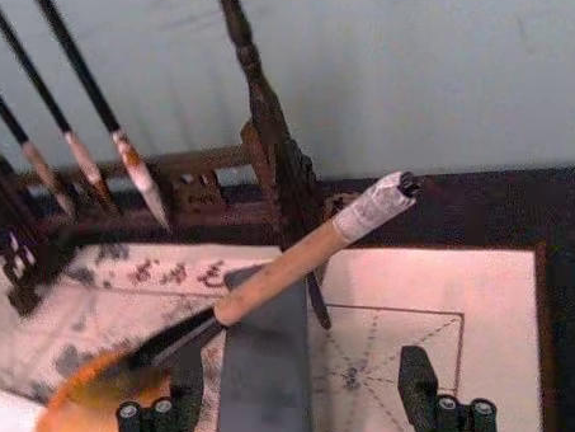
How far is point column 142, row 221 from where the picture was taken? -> 37.0 centimetres
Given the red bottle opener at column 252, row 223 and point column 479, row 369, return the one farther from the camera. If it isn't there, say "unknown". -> unknown
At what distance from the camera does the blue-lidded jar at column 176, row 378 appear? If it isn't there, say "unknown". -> unknown
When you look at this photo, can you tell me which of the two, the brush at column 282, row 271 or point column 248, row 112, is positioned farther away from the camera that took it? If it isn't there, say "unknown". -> point column 248, row 112
